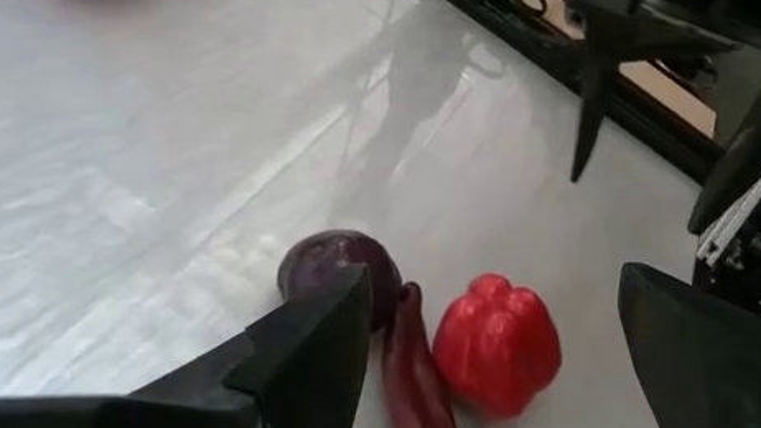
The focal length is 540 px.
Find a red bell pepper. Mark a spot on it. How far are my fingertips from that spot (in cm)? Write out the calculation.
Where the fingertips would meet: pixel (496, 291), depth: about 11.0 cm
Red bell pepper: pixel (494, 344), depth: about 28.3 cm
Ahead = object depth - fingertip depth = 28.3 - 11.0 = 17.3 cm
Right of the fingertips: about 1.6 cm
Down from the fingertips: about 5.9 cm
Distance = sqrt(ahead^2 + right^2 + down^2) = sqrt(17.3^2 + 1.6^2 + 5.9^2) = 18.3 cm
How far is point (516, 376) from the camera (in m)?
0.29
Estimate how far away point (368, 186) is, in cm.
39.9
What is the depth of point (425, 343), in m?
0.32
